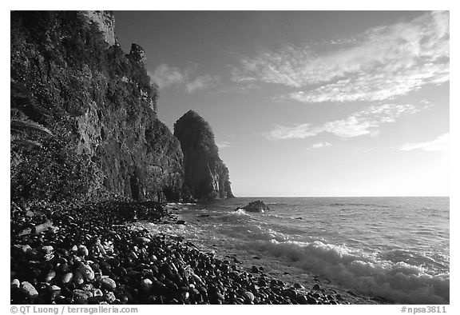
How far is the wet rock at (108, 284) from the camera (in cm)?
450.0
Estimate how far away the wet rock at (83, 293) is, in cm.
420.7
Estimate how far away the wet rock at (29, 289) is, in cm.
416.8
